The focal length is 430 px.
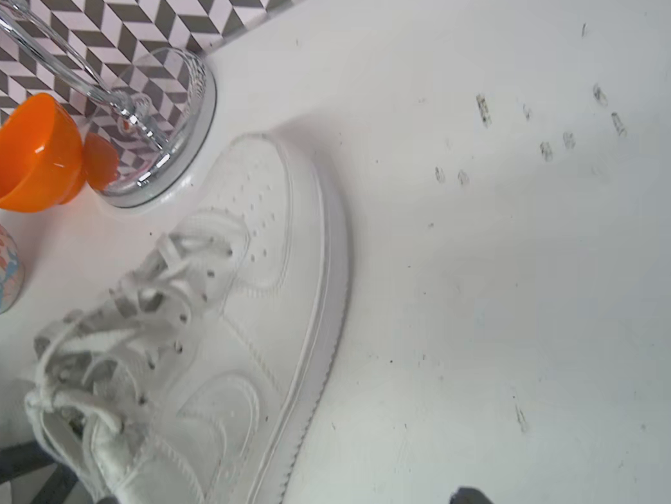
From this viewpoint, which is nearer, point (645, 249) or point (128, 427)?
point (128, 427)

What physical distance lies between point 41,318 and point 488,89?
1.213 ft

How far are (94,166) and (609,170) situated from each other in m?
0.360

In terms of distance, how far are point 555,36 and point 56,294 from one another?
390 mm

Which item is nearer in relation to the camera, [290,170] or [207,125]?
[290,170]

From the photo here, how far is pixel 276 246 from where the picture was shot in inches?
9.26

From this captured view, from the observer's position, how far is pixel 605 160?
0.774 feet

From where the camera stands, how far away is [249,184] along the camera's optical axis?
0.252 meters

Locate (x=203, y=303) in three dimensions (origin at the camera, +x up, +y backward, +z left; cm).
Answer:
(-2.6, -22.1, 7.1)

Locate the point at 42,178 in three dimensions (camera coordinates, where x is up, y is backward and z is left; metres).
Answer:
(0.060, -0.334, 0.255)

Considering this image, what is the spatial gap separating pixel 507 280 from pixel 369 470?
0.107m

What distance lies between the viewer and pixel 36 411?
0.464 feet

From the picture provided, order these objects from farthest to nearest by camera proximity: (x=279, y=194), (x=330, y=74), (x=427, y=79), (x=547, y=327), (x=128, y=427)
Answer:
(x=330, y=74) > (x=427, y=79) > (x=279, y=194) > (x=547, y=327) > (x=128, y=427)

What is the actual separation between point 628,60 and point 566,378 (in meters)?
0.155

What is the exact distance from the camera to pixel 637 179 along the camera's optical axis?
22.8cm

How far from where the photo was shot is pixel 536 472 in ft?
0.638

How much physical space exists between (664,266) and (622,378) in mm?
48

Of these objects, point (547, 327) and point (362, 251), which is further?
point (362, 251)

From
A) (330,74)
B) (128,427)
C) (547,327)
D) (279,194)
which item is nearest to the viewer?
(128,427)

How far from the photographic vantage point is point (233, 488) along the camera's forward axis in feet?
0.626

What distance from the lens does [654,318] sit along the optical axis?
0.205 meters

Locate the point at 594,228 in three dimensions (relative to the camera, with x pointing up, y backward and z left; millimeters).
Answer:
(9, -225, -113)

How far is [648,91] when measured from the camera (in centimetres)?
24.3
